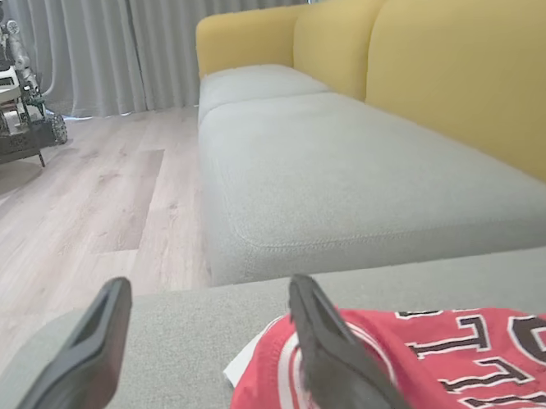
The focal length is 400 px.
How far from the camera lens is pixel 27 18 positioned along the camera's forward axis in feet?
9.83

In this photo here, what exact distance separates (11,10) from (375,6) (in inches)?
117.12

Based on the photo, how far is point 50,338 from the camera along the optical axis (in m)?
0.40

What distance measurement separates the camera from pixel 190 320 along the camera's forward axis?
389 millimetres

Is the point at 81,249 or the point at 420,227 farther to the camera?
the point at 81,249

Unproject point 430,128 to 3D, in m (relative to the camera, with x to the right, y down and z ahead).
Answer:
(0.405, -0.198, 1.138)

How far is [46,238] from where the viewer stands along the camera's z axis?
1339 mm

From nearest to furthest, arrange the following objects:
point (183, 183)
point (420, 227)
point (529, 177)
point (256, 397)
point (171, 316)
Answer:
point (256, 397)
point (171, 316)
point (420, 227)
point (529, 177)
point (183, 183)

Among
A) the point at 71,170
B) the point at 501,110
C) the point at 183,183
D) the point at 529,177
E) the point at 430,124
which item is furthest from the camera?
the point at 71,170

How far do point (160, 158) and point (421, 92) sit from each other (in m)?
1.34

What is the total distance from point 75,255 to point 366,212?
996 mm

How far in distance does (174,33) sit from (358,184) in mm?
3001

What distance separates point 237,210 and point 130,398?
1.375ft

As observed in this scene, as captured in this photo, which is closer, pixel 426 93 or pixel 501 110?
pixel 501 110

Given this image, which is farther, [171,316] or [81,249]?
[81,249]

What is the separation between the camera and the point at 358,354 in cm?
7.8

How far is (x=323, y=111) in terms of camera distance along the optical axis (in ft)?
3.82

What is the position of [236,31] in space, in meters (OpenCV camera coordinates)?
(-0.236, -1.073, 2.527)

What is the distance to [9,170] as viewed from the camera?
6.868 feet

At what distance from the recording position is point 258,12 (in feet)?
8.35

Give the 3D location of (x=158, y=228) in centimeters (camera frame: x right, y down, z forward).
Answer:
(-40.2, 8.4, 136.5)

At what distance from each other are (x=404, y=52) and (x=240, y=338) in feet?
3.76

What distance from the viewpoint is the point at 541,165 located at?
0.79 meters
